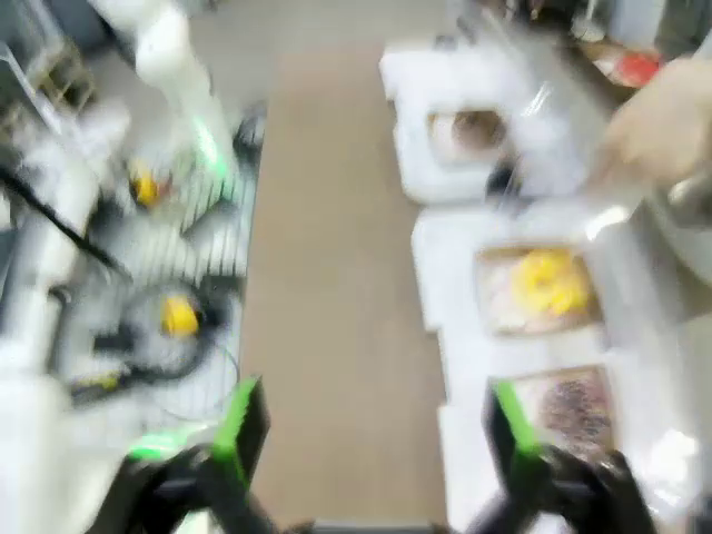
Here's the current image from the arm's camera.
Query: The point at (118, 364) is how far from the point at (293, 170), in millimeters?
Result: Estimated: 512 millimetres.
Query: Between the point at (461, 120) and the point at (522, 480), which is further from where the shot was taken?
Result: That's the point at (461, 120).
Query: Along the viewing direction, how far away is the point at (566, 490), in millimeters?
Result: 82 millimetres, roughly.
Query: Please identify which of the point at (293, 170) and the point at (601, 364) is nearest the camera.
Result: The point at (601, 364) is in front.
Query: I'd like the distance from the camera to the point at (305, 165). Use millimeters.
Result: Roughly 698 millimetres.
